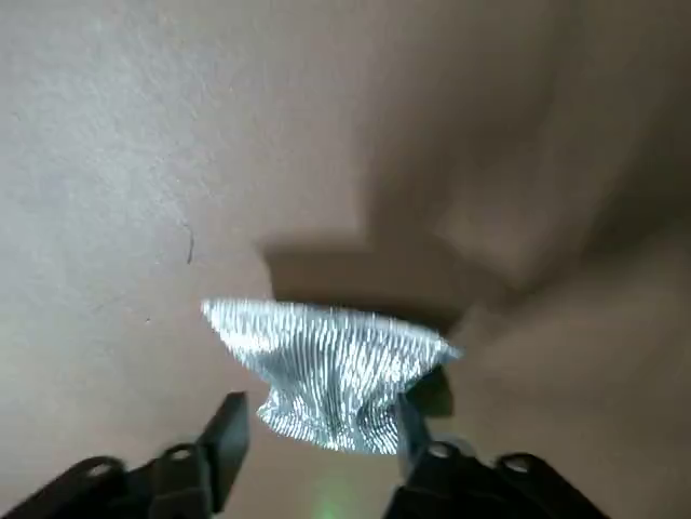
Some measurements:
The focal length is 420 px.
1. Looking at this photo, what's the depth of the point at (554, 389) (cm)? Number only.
19.2
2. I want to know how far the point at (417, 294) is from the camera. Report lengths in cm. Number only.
16.3
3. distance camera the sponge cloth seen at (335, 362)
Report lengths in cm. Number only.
14.5
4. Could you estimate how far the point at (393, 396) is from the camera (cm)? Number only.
15.2
